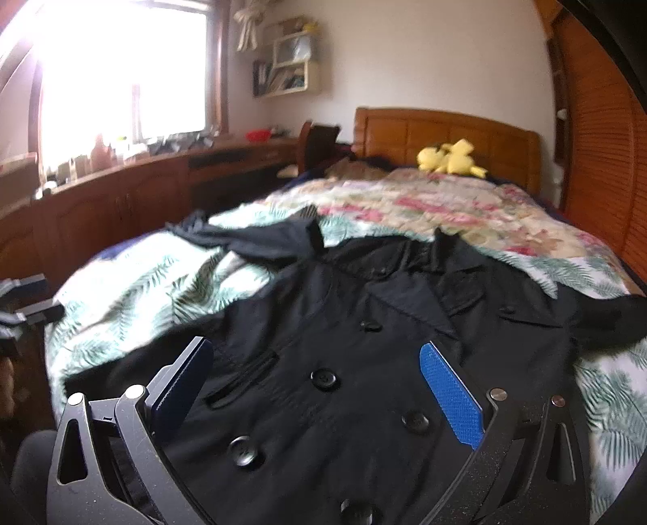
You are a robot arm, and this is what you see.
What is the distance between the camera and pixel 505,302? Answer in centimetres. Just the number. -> 29.6
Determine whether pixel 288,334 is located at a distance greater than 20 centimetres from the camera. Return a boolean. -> true
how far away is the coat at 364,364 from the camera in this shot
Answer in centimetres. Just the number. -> 22.9
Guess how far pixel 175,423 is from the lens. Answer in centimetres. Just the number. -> 6.7
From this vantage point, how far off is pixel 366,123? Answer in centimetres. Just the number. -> 162.3
